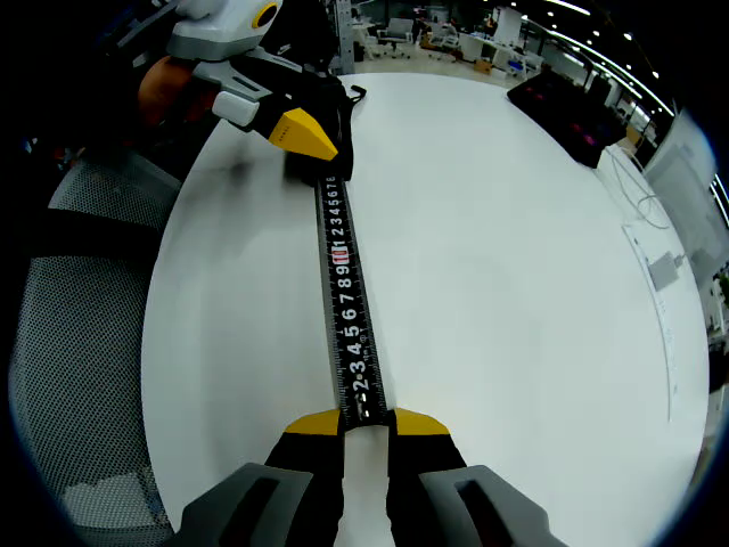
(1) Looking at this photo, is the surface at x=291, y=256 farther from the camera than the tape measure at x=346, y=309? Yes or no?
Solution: yes
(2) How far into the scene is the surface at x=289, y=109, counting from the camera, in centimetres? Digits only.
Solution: 13.0
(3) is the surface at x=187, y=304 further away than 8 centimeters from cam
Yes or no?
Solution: yes
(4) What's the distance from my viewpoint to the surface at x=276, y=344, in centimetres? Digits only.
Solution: 14.6
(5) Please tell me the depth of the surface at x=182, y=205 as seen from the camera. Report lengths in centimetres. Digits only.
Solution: 21.3
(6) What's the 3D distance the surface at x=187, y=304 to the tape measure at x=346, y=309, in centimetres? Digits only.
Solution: 14.2
